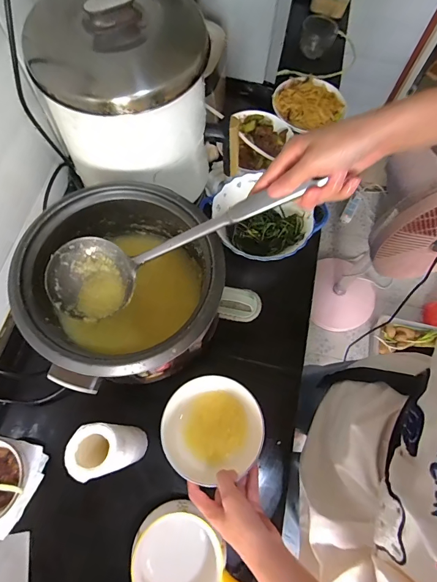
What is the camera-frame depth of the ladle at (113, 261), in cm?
42.5
